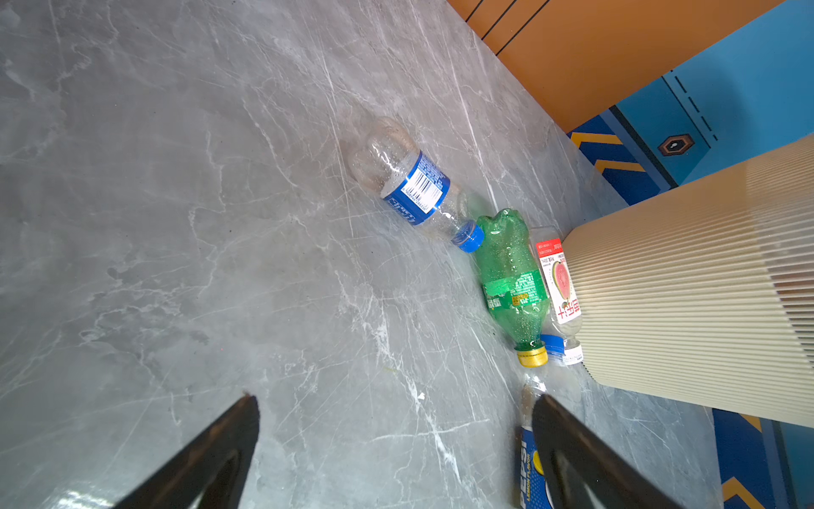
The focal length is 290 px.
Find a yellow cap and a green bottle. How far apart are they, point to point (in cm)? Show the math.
Yellow cap: pixel (532, 357), depth ≈ 30.4 cm
Green bottle: pixel (518, 303), depth ≈ 29.5 cm
Offset in the image plane ≈ 5.9 cm
Depth offset = 30.4 - 29.5 = 0.9 cm
Total distance = √(offset in the image plane² + depth offset²) = √(5.9² + 0.9²) = 6.0 cm
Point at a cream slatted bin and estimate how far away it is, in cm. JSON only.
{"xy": [693, 267], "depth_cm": 27.6}
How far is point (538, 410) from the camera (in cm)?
9.6
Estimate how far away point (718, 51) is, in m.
0.397
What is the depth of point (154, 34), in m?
0.229
